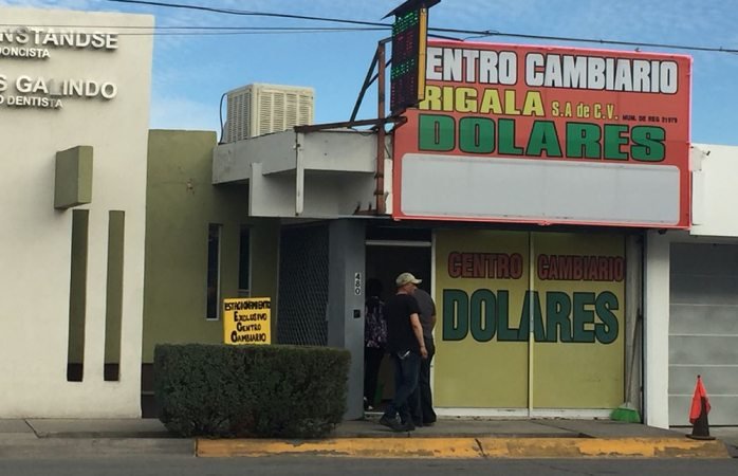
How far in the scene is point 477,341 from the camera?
14.9 m

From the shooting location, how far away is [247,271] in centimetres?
1602

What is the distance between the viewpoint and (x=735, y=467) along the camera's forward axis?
12039 millimetres

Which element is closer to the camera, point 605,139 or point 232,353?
point 232,353

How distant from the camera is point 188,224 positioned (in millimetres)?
15688

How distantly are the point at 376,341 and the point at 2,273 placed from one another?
4774 millimetres

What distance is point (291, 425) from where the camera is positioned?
1212 cm

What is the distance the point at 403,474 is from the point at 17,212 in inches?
235

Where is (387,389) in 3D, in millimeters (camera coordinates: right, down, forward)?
(269, 2209, 16125)

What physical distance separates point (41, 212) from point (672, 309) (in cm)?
907

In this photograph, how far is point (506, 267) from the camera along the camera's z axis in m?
15.1

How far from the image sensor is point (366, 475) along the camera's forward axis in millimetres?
10484

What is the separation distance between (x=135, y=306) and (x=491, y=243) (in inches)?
189

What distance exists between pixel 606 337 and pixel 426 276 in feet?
8.62

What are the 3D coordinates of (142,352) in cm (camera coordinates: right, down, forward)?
(-311, 157, 1519)

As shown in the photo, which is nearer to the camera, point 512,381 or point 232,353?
point 232,353

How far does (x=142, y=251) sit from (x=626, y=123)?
6519 millimetres

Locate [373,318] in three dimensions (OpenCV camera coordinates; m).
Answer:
(0.06, 1.07, 14.64)

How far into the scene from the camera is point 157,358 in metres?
12.6

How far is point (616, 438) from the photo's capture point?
1313 centimetres
